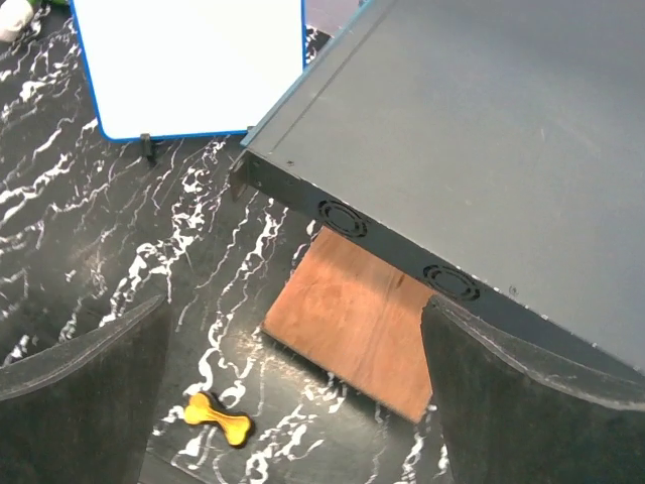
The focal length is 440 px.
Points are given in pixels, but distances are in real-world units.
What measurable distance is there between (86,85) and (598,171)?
0.706 metres

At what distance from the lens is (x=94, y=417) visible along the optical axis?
0.089 m

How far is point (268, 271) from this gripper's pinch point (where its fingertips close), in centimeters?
43.7

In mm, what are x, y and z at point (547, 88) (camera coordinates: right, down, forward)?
(167, -114, 331)

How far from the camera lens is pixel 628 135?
320mm

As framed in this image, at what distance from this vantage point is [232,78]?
0.610 meters

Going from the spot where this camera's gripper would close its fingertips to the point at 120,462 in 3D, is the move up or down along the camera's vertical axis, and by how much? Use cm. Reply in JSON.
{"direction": "down", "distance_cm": 3.4}

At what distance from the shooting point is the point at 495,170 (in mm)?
294

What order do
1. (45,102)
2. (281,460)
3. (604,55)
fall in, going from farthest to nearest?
(45,102)
(281,460)
(604,55)

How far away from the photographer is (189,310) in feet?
1.797

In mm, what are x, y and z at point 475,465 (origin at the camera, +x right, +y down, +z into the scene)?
(36, 53, 104)

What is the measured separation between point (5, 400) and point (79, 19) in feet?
2.070

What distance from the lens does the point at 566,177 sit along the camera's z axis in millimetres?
298

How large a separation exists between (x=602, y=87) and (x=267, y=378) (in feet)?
1.437

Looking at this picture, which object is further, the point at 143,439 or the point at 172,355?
the point at 172,355

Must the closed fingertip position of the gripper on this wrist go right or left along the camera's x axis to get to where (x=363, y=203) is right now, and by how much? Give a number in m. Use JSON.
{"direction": "right", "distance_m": 0.039}

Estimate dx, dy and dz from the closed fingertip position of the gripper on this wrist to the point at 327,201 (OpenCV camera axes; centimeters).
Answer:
(1.7, -4.5, 13.2)

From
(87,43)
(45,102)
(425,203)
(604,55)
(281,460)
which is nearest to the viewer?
(425,203)

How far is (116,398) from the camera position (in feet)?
0.326

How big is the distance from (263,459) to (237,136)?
0.449 metres

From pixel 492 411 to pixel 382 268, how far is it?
0.494 metres

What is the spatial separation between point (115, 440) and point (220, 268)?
48.5cm

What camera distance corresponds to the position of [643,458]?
0.184 feet

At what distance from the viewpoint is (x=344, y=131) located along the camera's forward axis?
0.293 metres

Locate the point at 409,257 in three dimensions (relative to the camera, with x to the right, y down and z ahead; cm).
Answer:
(5.5, 1.0, 28.2)

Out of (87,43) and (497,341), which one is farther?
(87,43)

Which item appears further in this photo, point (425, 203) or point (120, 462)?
point (425, 203)
